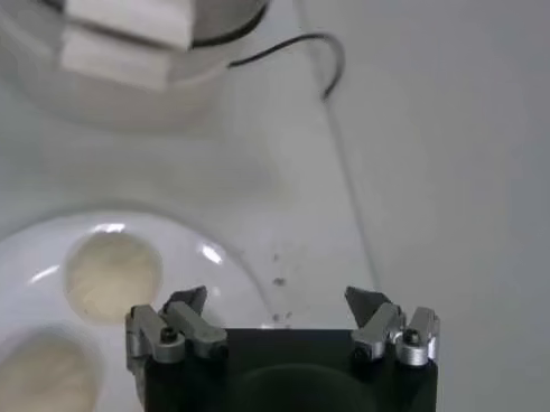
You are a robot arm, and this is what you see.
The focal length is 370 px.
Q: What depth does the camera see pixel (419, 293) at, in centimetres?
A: Roughly 46.2 cm.
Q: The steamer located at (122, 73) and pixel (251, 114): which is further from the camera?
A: Pixel (251, 114) is farther.
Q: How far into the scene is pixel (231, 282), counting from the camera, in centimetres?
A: It's roughly 39.2 cm from the lens.
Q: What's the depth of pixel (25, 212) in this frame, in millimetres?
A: Looks like 333 mm.
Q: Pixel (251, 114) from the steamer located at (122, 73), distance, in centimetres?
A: Straight line: 24.8 cm.
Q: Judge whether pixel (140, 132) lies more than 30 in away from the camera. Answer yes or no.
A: No
